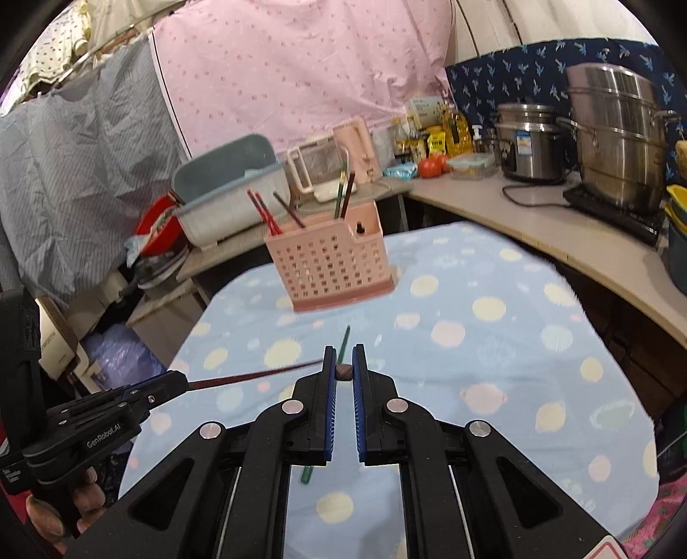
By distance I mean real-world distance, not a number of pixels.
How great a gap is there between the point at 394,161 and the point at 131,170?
118.0 cm

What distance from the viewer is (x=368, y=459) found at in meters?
0.066

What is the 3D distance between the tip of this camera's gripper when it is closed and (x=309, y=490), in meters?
0.183

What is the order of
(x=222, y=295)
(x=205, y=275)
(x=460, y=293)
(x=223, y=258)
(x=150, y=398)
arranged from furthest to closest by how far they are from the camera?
(x=205, y=275) → (x=223, y=258) → (x=222, y=295) → (x=460, y=293) → (x=150, y=398)

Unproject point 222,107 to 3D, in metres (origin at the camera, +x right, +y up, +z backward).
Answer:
(-0.490, 0.724, -0.796)

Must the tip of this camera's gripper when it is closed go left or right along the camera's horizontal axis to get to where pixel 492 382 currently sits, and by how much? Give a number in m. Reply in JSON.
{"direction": "right", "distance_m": 0.164}

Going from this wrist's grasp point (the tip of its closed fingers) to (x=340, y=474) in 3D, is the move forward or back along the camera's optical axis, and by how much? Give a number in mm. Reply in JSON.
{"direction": "forward", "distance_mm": 88}

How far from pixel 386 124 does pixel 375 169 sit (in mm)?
349

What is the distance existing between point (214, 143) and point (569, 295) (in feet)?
3.938

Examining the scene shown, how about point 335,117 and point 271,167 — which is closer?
point 271,167

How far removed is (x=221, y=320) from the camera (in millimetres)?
525

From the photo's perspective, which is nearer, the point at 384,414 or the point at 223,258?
the point at 384,414

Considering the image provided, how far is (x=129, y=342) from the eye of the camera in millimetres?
828

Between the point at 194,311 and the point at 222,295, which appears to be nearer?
the point at 222,295

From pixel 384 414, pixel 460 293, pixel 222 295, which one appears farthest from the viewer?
pixel 222 295

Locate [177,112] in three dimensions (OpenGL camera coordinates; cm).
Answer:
(-67.7, 71.1, -73.1)

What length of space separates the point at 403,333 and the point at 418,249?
0.841 ft

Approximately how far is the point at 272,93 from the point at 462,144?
794 millimetres

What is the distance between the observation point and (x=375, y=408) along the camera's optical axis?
0.268 ft

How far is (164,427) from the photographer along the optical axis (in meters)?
0.304

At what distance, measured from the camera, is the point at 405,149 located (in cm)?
108.1

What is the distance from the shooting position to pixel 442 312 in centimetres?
37.4

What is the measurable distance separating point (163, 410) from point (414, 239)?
2.058ft

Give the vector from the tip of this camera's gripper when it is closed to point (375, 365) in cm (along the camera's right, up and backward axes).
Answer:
(3.6, -6.0, -19.9)

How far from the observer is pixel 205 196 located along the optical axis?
710 millimetres

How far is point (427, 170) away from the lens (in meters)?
0.893

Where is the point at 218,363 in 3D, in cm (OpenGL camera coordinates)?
(-22.0, -12.7, -41.1)
